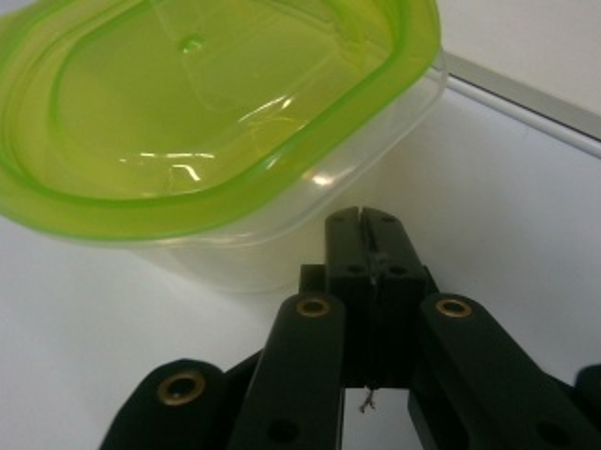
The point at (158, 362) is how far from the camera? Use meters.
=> approximately 0.120 meters
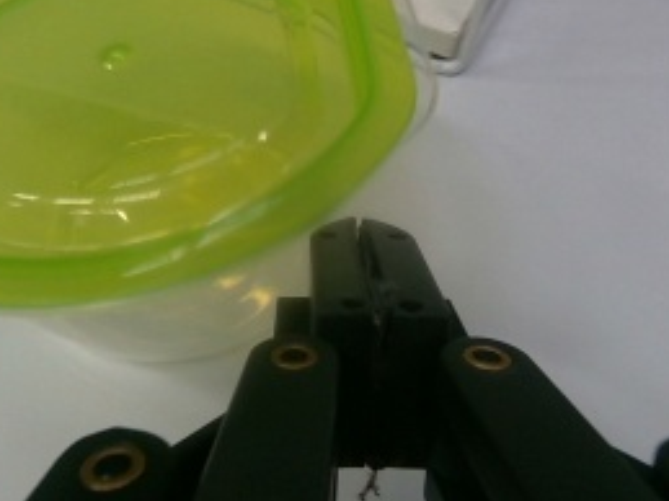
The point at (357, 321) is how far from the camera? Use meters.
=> approximately 0.078 meters
